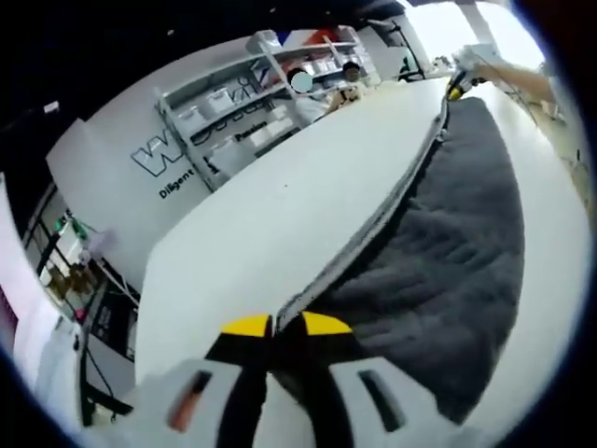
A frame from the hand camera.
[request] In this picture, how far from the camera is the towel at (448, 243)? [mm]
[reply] Along the camera's viewing axis, the towel at (448, 243) is 132 mm out.
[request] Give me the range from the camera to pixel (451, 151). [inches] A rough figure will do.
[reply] The camera sees pixel (451, 151) at a depth of 8 in.
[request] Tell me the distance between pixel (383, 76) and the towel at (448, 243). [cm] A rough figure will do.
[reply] The direct distance between pixel (383, 76) and the towel at (448, 243) works out to 576 cm.
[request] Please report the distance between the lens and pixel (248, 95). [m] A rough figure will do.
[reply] Looking through the camera, pixel (248, 95) is about 2.44 m away.
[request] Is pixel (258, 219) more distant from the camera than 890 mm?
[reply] No
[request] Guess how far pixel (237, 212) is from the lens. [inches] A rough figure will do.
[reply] Pixel (237, 212) lies at roughly 19 in from the camera.
